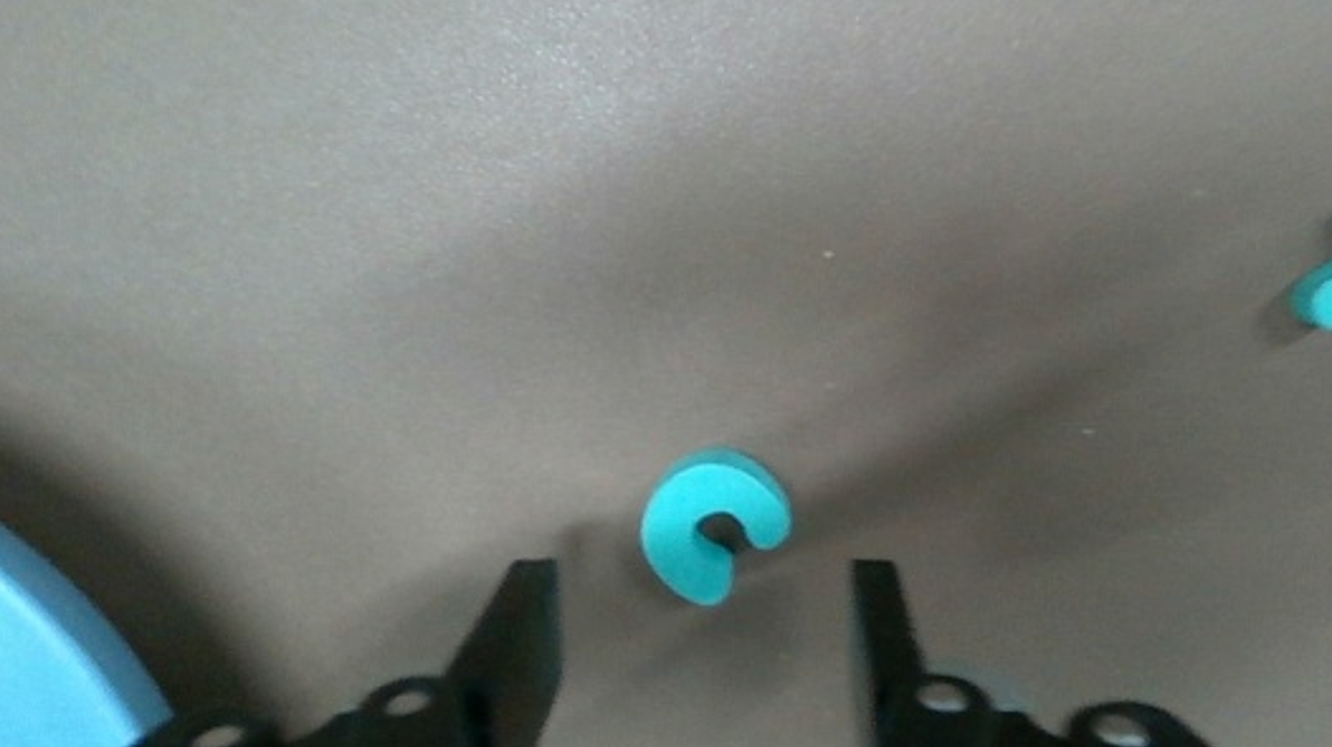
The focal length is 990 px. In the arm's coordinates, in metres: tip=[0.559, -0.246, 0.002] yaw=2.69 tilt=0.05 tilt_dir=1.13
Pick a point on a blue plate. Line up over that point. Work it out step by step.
Blue plate: at (13, 743)
Spot straight below the gripper: (703, 592)
Gap right in the image ≈ -0.120 m
Gap up in the image ≈ -0.023 m
Image right, in the arm's axes = (cos(yaw), sin(yaw)) = (cos(2.69), sin(2.69)) = (-0.900, 0.436)
Image up, in the arm's axes = (-sin(yaw), cos(yaw)) = (-0.436, -0.900)
Move = gap right × image right + gap up × image up = -0.120 × (-0.900, 0.436) + (-0.023) × (-0.436, -0.900) = (0.118, -0.032) m
Goal = tip + move = (0.559, -0.246) + (0.118, -0.032) = (0.677, -0.278) m
Distance to move = √(0.118² + (-0.032)²) = 0.122 m
Lined up before moving (within 0.02 m)? 0.122 ≥ 0.02, so no
